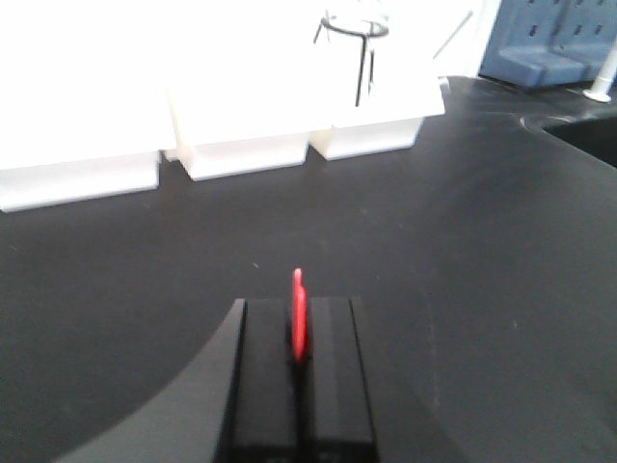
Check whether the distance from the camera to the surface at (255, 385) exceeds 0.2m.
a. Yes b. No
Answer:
b
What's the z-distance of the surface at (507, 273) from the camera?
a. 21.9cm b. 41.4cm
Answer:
b
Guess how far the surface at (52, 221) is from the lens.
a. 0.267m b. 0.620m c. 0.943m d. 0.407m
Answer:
d
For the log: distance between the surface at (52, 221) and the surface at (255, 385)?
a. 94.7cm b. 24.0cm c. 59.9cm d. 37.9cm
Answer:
d
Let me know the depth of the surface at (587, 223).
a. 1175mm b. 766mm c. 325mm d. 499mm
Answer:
d
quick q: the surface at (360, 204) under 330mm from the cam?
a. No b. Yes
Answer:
a
